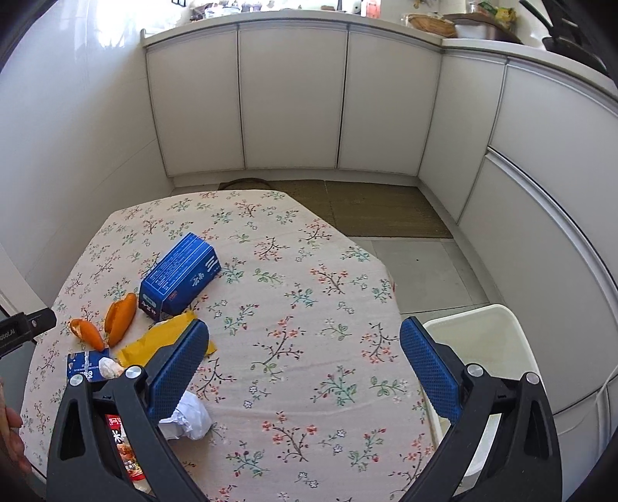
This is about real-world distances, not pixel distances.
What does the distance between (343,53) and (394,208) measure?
665 mm

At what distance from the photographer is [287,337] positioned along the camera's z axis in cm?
27.0

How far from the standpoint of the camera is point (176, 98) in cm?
70.1

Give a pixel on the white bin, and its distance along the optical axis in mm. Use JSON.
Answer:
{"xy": [498, 340], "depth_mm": 295}

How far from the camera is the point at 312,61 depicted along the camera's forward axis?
0.656 m

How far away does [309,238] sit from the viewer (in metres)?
0.401

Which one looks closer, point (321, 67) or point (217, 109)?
point (321, 67)

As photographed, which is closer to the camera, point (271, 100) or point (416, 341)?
point (416, 341)

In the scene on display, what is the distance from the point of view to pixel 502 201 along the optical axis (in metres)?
0.497

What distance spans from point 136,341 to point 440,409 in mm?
323

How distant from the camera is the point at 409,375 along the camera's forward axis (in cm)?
23.1

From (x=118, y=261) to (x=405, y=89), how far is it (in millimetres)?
1074

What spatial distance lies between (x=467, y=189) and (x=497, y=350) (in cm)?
58.1

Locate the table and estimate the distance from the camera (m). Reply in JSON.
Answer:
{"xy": [309, 294], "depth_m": 0.315}

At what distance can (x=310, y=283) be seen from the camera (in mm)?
329

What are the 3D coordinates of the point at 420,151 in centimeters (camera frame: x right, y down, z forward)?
(52.9, -47.4, 92.1)

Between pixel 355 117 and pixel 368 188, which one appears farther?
pixel 368 188

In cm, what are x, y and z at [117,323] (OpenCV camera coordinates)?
(-25.4, 9.2, 24.1)

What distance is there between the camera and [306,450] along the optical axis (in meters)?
0.176
